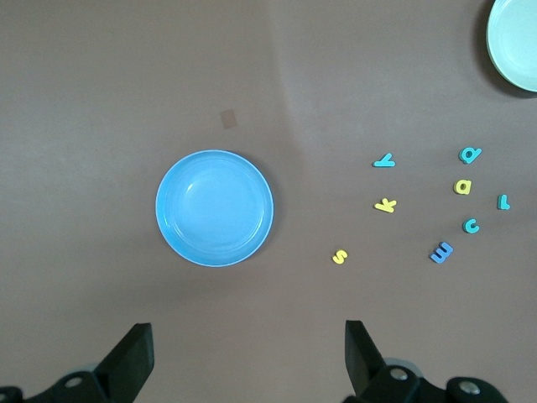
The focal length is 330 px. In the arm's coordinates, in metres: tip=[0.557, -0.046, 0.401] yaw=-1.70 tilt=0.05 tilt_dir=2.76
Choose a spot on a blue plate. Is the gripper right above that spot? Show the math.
Blue plate: pixel (215, 208)
Going straight down, the gripper lands at: (268, 210)
Error right in the picture: about -0.092 m
Error up in the picture: about 0.002 m
Picture right, in the arm's axes = (cos(yaw), sin(yaw)) = (cos(-1.70), sin(-1.70)) = (-0.129, -0.992)
Picture up, in the arm's axes = (-sin(yaw), cos(yaw)) = (0.992, -0.129)
Move = error right * picture right + error up * picture up = -0.092 * (-0.129, -0.992) + 0.002 * (0.992, -0.129) = (0.014, 0.091) m
New position = tip + move = (0.557, -0.046) + (0.014, 0.091) = (0.571, 0.045) m
Length of the move = sqrt(0.014^2 + 0.091^2) = 0.092 m
Lined up (within 0.02 m)? 0.092 >= 0.02, so no
